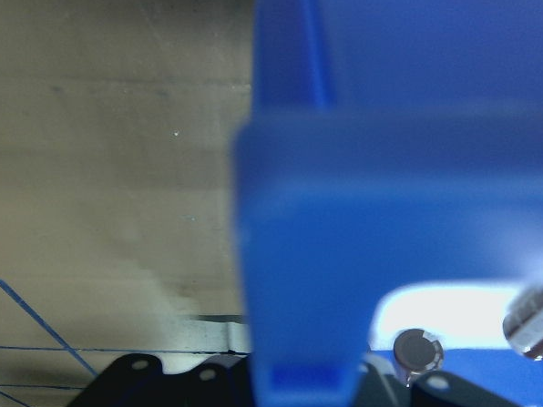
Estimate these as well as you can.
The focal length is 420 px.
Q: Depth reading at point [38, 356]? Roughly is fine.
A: 0.61 metres.
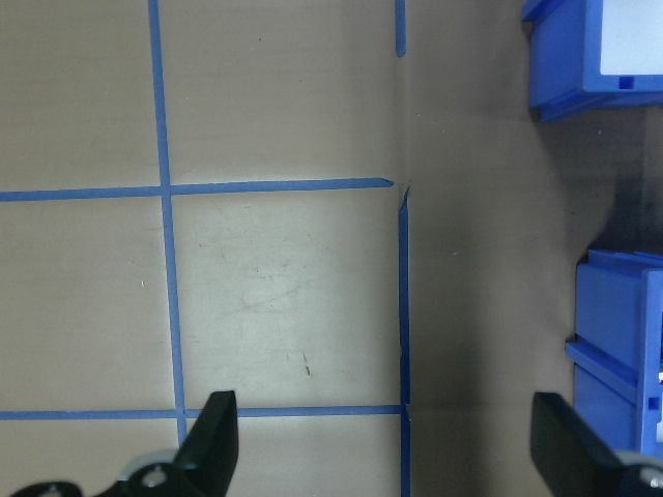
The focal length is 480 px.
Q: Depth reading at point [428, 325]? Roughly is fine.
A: 0.50 metres.
